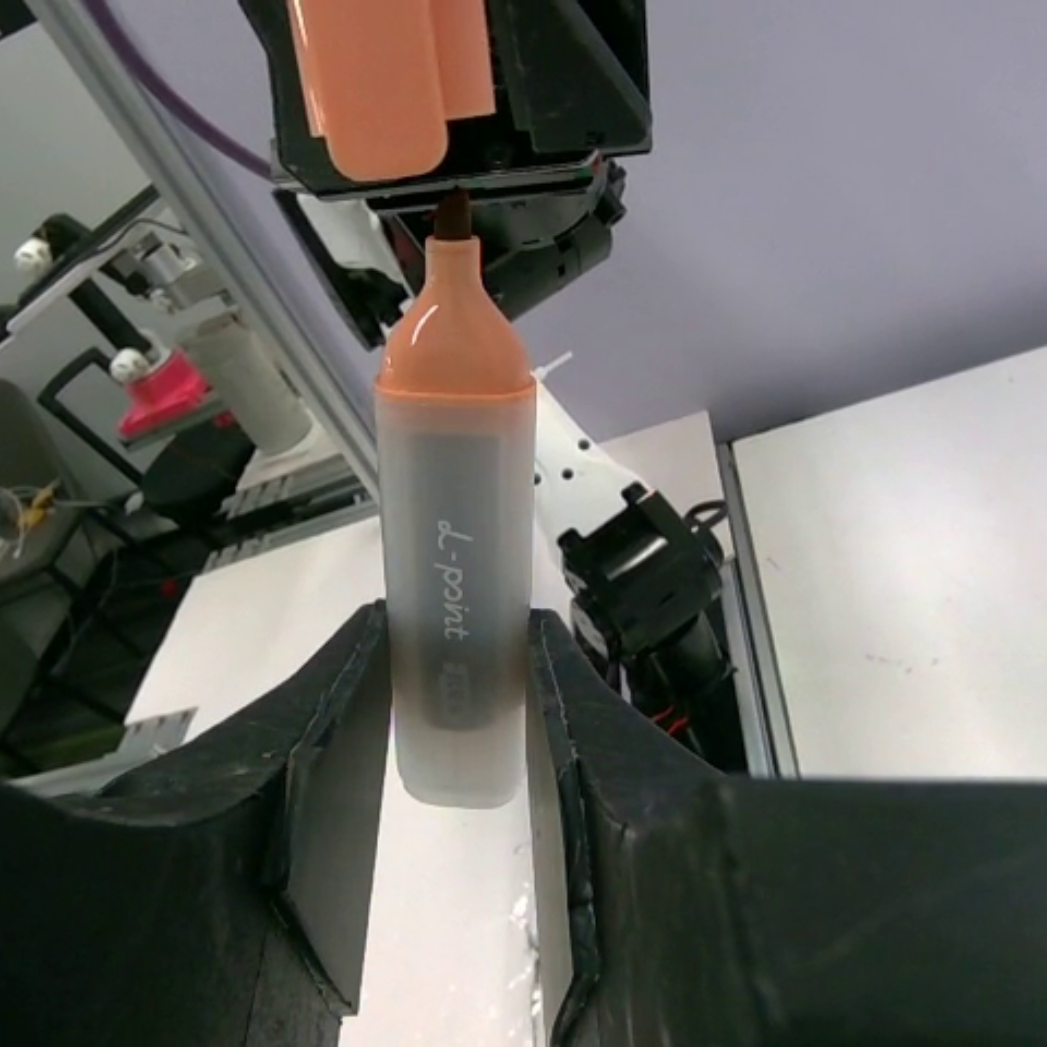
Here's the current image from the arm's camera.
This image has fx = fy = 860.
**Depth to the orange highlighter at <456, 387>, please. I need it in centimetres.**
About 12.0 centimetres

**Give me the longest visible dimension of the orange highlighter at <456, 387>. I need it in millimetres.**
About 98 millimetres

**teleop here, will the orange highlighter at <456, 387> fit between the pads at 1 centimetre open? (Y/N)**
N

